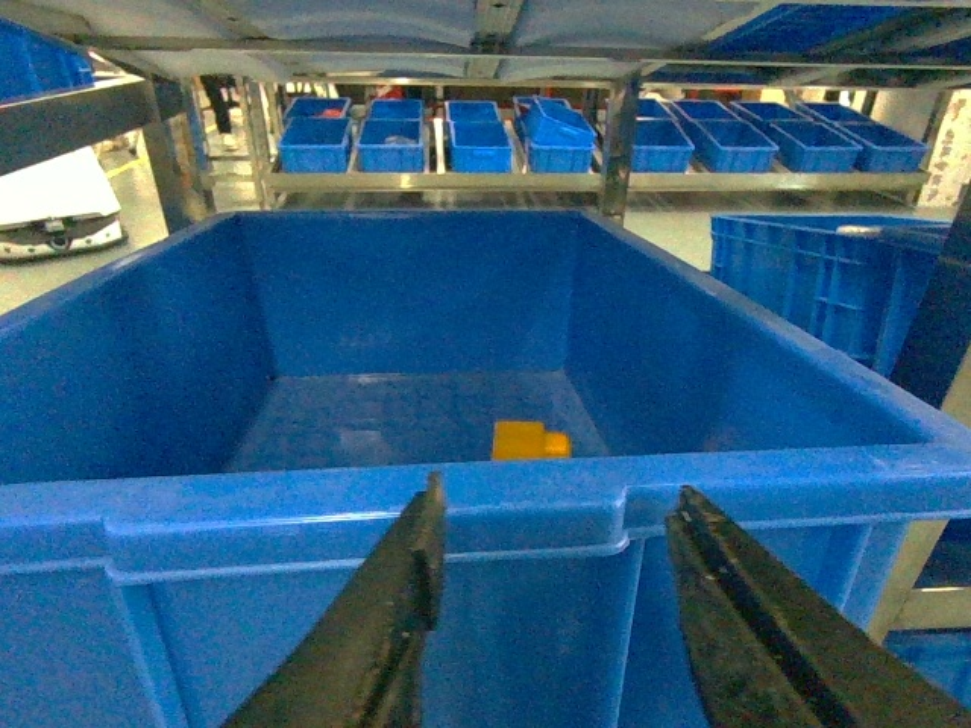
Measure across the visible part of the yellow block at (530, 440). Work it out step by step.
Physical size ~ 5.2 cm
Endpoints: (493, 440), (569, 440)
Size in the image = 569 - 493 = 76 px
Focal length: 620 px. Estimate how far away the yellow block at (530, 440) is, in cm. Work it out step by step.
Depth = focal length * physical size / size in the image = 620 * 5.2 / 76 = 42.4 cm
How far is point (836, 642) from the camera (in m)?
0.07
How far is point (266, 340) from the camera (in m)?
0.61
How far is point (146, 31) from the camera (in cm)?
57.1
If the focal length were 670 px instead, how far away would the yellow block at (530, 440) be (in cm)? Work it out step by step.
Depth = focal length * physical size / size in the image = 670 * 5.2 / 76 = 45.8 cm
